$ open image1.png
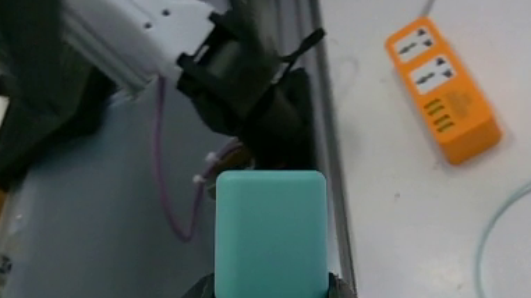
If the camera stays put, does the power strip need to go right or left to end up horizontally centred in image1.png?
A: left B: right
A: left
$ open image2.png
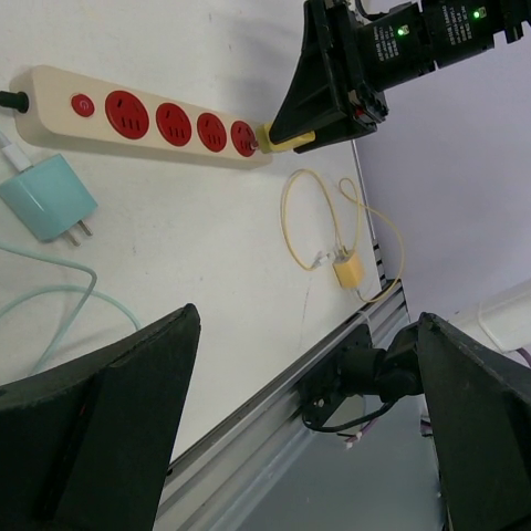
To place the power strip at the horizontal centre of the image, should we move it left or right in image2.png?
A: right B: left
A: right
